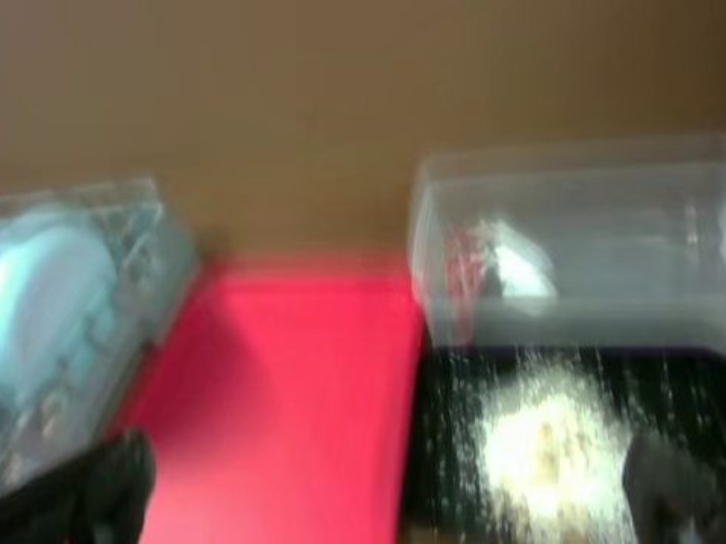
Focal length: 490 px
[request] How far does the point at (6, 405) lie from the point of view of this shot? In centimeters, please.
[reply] 44.7 cm.
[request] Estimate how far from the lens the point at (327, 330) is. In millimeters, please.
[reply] 563 mm.
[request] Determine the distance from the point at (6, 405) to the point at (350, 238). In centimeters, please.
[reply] 41.1 cm.
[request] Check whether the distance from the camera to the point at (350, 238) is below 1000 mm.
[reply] Yes.
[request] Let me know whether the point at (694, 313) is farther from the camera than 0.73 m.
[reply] No.
